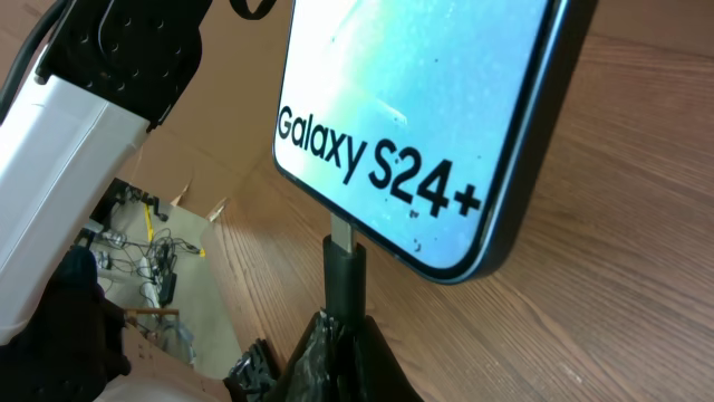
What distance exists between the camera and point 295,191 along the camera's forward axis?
0.809 metres

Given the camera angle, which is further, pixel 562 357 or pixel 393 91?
pixel 562 357

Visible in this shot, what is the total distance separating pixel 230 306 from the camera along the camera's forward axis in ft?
2.529

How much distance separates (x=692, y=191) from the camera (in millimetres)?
402

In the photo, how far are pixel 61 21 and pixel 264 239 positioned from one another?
0.658 metres

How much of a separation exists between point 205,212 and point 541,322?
80.7cm

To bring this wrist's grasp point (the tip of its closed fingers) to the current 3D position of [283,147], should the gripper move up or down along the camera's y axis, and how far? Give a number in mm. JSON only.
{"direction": "up", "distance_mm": 48}

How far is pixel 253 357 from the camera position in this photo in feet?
2.054

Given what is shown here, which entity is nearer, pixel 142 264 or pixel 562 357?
pixel 562 357

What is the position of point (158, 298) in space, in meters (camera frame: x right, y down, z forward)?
(-1.387, 0.706, 2.561)

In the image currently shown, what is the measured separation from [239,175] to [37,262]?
2.406 feet

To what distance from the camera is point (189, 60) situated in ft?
0.647

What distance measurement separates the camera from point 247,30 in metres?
0.780

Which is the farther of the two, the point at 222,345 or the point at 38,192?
the point at 222,345

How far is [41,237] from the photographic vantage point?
214mm

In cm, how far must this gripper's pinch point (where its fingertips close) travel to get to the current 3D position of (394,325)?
47.2

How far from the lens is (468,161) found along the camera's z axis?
0.055 meters

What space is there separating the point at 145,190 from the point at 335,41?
91.1cm

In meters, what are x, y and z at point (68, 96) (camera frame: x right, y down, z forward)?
(-0.145, -0.052, 0.182)

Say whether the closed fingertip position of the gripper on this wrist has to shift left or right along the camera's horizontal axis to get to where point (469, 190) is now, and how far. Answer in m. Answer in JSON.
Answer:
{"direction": "right", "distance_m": 0.018}

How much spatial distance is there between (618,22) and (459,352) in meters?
0.513

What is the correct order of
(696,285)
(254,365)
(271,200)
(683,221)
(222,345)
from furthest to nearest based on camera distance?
(222,345), (271,200), (254,365), (683,221), (696,285)

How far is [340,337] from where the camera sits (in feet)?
0.254

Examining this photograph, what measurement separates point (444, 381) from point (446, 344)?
45 mm

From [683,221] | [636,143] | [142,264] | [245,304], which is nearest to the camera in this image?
[683,221]

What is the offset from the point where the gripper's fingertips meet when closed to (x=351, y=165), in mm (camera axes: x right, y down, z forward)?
(0, -42, -22)

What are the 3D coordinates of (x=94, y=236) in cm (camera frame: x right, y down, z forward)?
(-255.5, 36.1, 353.1)
